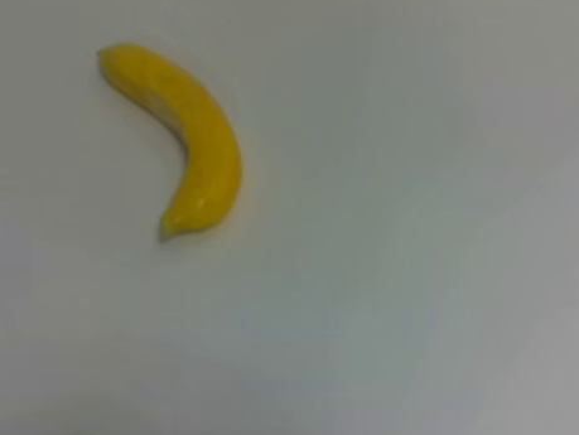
What's the depth of the banana at (184, 140) in this frame in mm? -> roughly 512 mm
Which is at less depth: the spot at pixel (68, 23) or the spot at pixel (67, 367)? -> the spot at pixel (67, 367)
Estimate, in the real 3D scene, the distance from the banana at (184, 140) to the spot at pixel (56, 225). Give it in mm. -> roughly 97 mm
